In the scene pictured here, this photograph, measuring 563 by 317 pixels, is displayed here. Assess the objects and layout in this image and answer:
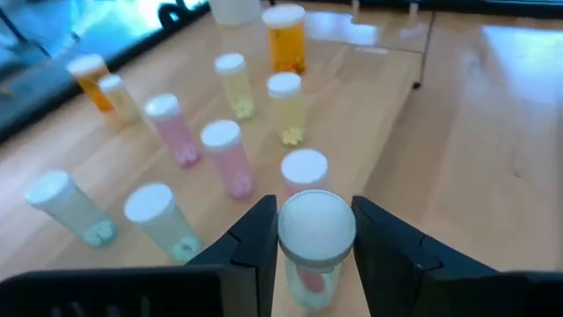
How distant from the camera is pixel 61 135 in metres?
0.42

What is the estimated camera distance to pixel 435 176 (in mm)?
277

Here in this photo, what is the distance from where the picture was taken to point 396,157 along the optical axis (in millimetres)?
300

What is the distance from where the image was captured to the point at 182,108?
0.42 meters

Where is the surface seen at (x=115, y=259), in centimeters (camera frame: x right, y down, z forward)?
(-11.9, 7.3, 21.8)

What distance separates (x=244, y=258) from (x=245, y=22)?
1.976ft

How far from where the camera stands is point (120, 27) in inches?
122.51

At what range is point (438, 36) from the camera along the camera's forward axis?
45.1 cm

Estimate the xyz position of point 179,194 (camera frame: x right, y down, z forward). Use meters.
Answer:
(-0.085, 0.030, 0.252)

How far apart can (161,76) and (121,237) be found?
330 millimetres

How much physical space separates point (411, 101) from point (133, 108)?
1.163ft

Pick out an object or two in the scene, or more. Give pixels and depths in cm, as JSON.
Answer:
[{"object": "pale bottle", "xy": [312, 237], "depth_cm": 9.7}, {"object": "white cap", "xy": [287, 237], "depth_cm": 9.7}]

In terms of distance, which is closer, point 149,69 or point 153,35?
point 149,69

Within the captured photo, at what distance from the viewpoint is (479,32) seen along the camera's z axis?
44.3 cm

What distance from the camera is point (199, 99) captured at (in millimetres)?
428

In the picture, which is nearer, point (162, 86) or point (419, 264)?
point (419, 264)

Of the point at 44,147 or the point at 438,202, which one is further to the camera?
the point at 44,147

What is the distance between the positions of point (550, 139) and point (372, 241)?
31.5 cm
